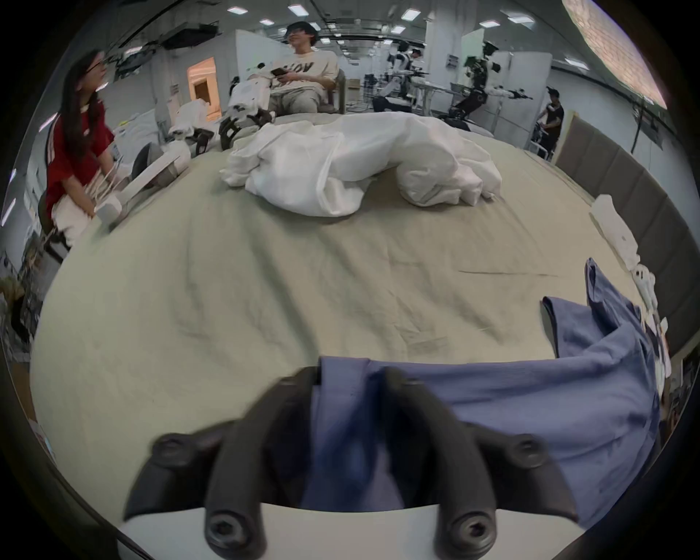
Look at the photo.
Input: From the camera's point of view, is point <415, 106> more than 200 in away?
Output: No.
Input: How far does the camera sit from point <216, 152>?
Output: 14.5 in.
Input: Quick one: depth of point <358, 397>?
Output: 3.7 in.
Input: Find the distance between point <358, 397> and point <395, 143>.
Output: 8.3 in.
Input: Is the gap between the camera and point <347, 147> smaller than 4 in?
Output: No.
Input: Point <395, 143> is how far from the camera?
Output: 6.7 in.
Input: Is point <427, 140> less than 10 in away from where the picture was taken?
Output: Yes.
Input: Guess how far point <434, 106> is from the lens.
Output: 110.1 in.
